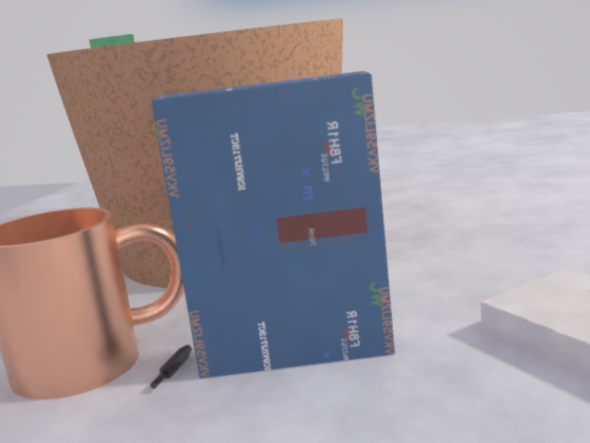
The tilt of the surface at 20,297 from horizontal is 90 deg.
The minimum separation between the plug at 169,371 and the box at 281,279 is 0.8 centimetres.
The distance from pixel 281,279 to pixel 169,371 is 7.8 centimetres.
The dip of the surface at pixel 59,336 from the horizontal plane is 90 deg.
